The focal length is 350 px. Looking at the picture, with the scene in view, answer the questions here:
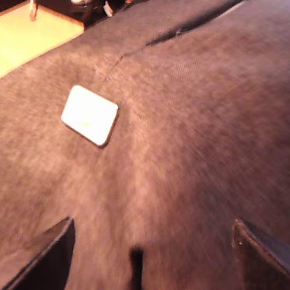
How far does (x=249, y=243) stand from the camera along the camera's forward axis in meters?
0.11

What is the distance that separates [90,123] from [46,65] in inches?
2.66

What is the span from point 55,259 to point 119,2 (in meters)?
0.66

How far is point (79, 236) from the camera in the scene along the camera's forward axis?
0.21 metres

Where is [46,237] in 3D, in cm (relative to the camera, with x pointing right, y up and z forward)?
(-3.1, -2.9, 11.0)

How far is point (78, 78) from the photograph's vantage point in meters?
0.26

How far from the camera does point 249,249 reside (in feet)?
0.37

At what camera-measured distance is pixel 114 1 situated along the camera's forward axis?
0.69 m

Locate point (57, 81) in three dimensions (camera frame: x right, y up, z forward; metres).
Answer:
(-0.065, 0.047, 0.264)

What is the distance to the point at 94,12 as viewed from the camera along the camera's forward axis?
0.66 m

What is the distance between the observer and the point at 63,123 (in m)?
0.25

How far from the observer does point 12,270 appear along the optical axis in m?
0.09
